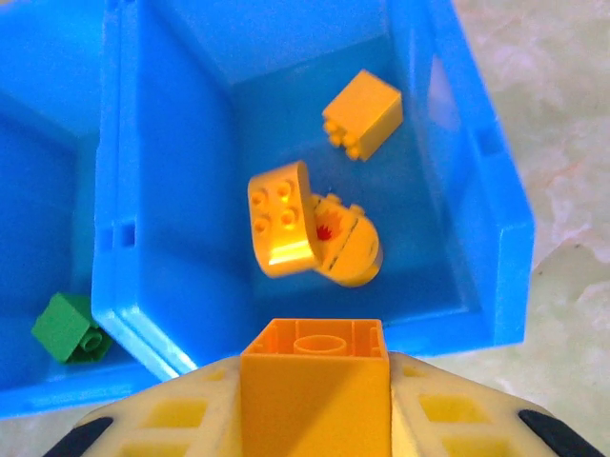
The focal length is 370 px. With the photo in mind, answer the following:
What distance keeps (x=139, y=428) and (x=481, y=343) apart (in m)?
0.141

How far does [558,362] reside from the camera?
0.193m

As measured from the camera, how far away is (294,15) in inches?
9.82

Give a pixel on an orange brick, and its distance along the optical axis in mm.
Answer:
(315, 371), 76 mm

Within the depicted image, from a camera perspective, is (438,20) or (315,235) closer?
(438,20)

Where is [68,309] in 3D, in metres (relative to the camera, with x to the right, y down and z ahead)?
(-0.160, 0.054, 0.245)

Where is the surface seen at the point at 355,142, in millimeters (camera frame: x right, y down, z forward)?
(29, -54, 230)

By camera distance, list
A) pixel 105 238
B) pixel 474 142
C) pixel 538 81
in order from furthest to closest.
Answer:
pixel 538 81
pixel 105 238
pixel 474 142

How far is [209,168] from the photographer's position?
0.226 m

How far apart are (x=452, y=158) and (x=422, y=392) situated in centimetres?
11.9

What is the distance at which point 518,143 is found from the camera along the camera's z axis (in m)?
0.230

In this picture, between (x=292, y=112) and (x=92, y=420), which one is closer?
(x=92, y=420)

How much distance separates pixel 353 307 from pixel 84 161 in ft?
0.870

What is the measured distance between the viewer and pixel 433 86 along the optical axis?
0.541 ft

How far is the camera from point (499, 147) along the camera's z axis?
12.1 centimetres

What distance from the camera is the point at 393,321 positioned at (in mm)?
218

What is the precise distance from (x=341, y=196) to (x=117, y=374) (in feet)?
0.553

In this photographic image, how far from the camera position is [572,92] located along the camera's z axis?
22.9cm
